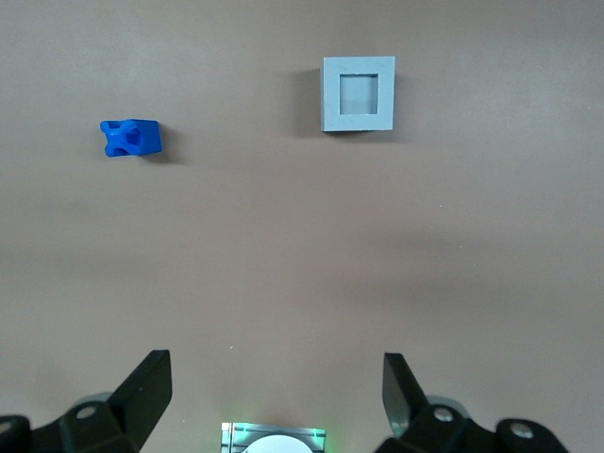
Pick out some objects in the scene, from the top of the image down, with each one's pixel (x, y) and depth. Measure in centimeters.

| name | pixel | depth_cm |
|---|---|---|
| blue plastic block | [357, 92] | 47.3 |
| blue plastic block | [127, 137] | 49.5 |

